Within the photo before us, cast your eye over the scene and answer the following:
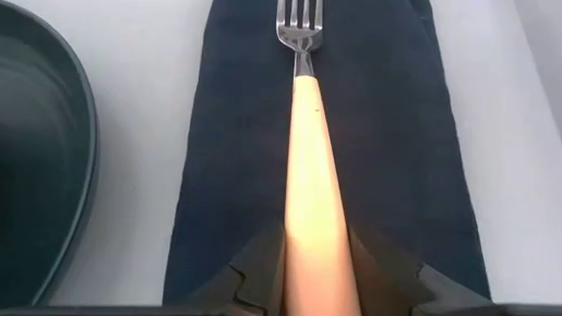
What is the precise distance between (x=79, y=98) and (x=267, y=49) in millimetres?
86

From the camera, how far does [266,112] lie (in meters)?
0.156

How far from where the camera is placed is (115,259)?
0.449 ft

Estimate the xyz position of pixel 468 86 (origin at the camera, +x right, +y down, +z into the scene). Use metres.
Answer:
(0.088, -0.033, 0.167)

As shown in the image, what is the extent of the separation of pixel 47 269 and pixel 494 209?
0.559 ft

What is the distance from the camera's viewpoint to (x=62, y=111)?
153 millimetres

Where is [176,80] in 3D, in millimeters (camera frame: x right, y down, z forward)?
(-52, -39, 176)

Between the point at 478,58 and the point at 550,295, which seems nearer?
the point at 550,295

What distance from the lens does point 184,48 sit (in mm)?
186

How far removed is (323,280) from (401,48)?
0.418 ft

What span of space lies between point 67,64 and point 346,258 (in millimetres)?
138

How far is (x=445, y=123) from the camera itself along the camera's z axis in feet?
0.500

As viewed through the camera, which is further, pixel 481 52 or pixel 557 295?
pixel 481 52

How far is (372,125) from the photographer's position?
15.3cm

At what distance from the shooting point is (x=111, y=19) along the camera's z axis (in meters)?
0.198

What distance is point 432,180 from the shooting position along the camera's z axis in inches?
5.55

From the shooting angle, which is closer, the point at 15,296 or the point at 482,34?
the point at 15,296

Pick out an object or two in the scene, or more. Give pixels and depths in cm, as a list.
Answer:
- tan-handled steel fork (303, 148): 11.7 cm
- dark navy folded napkin (223, 138): 15.1 cm
